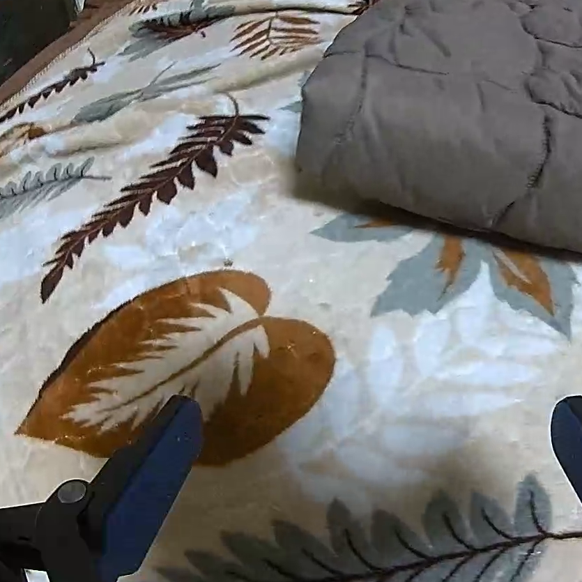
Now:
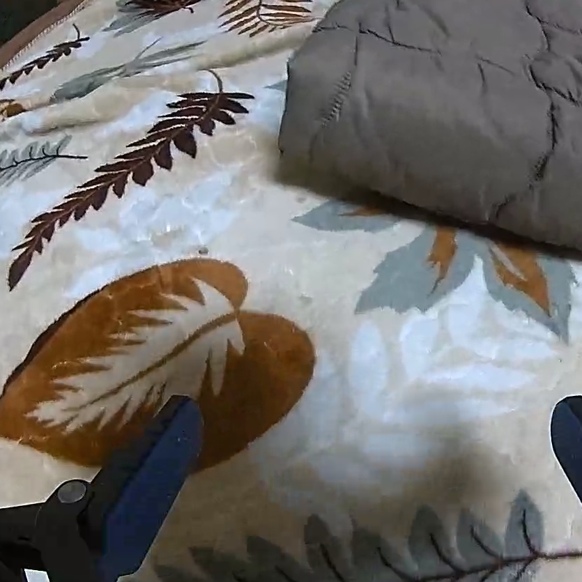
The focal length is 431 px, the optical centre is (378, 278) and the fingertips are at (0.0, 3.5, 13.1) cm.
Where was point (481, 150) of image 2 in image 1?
[481, 163]
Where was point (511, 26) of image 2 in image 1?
[508, 43]
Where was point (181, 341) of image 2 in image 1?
[210, 345]
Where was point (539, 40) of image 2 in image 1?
[534, 55]
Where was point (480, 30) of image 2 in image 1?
[479, 49]
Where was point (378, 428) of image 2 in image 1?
[394, 420]
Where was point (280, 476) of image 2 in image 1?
[304, 466]
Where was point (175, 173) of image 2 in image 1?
[197, 192]
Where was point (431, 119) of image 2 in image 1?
[435, 136]
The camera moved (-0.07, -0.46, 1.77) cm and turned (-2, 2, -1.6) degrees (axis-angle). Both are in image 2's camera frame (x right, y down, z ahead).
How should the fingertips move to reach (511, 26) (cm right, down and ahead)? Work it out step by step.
In image 1: (508, 43)
Lens distortion: too large to triangulate
Depth ≈ 20.5 cm
Right of the camera ≈ 7.5 cm
Down from the camera ≈ -14.3 cm
From the fingertips = (right, down, depth) - fingertips = (7.5, -14.3, 20.5) - (0.0, 3.5, 13.1) = (7.5, -17.8, 7.4) cm
Would the fingertips close on that exact spot? no
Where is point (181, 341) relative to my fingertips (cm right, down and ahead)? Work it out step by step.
In image 1: (210, 345)
Lens distortion: too large to triangulate
Depth ≈ 18.6 cm
Right of the camera ≈ -9.3 cm
Down from the camera ≈ 2.9 cm
From the fingertips = (right, down, depth) - fingertips = (-9.3, 2.9, 18.6) - (0.0, 3.5, 13.1) = (-9.3, -0.6, 5.5) cm
Would the fingertips close on that exact spot? no
